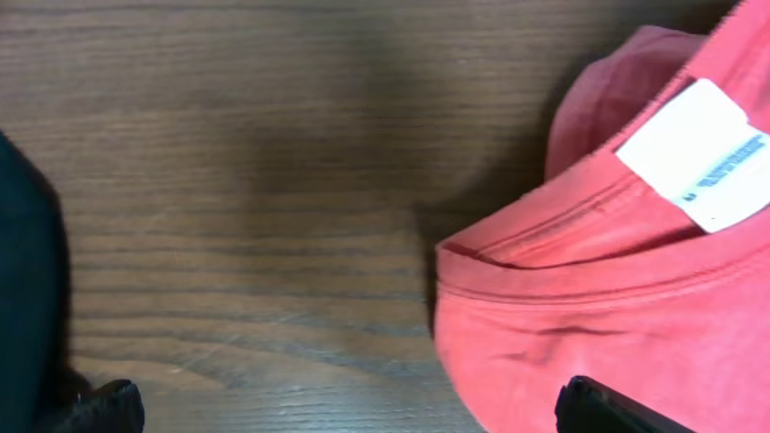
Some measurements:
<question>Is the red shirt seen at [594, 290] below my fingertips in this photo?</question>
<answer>no</answer>
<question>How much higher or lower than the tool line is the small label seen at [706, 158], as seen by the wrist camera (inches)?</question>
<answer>1.3 inches up</answer>
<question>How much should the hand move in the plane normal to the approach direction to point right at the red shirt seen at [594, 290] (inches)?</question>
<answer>4.1 inches right, then 1.1 inches down</answer>
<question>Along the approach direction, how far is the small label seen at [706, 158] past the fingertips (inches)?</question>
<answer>2.9 inches</answer>
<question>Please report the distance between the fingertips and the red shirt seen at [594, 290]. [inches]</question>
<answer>5.6 inches</answer>
